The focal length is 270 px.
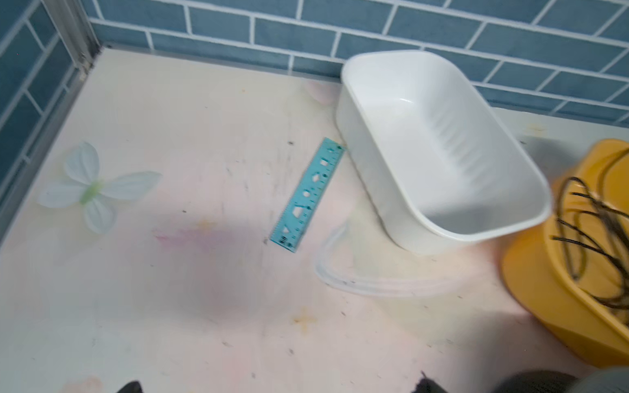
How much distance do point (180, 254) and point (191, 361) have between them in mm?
94

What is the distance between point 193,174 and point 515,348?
37.6 cm

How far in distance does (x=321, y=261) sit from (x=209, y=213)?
12.9 cm

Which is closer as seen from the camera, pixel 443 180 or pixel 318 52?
pixel 443 180

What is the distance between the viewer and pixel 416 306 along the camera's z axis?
28.4 cm

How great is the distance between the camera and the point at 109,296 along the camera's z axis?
218mm

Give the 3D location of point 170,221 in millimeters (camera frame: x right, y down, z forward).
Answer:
(-152, 25, 269)

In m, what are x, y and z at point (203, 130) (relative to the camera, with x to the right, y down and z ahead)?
(-0.143, -0.076, 0.343)

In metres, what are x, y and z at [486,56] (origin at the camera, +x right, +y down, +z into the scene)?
(0.250, -0.188, 0.477)

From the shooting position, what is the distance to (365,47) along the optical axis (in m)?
0.453

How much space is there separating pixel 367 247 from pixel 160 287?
21.6 centimetres

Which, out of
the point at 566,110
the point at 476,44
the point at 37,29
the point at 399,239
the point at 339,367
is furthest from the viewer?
the point at 566,110

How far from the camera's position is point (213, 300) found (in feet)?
0.782

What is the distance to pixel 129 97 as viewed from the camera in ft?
1.130

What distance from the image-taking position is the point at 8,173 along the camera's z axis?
0.943ft

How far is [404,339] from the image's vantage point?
0.863 ft

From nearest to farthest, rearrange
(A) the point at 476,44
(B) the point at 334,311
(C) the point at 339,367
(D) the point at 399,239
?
(C) the point at 339,367 → (B) the point at 334,311 → (D) the point at 399,239 → (A) the point at 476,44

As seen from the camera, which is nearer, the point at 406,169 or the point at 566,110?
the point at 406,169

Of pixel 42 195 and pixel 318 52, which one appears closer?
pixel 42 195

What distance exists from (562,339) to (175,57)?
1.836 ft

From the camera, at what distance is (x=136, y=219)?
26.2 centimetres

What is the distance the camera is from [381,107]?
0.426m

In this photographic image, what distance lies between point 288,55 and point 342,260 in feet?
1.053
